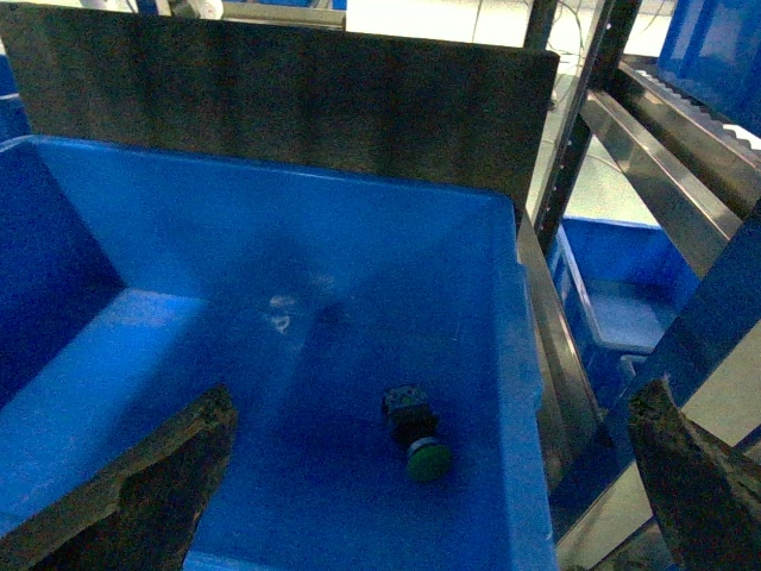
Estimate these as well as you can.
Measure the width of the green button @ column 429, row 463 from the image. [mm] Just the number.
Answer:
33
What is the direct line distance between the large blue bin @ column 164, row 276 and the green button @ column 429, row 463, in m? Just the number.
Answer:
0.344
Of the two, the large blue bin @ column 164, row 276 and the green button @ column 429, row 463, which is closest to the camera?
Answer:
green button
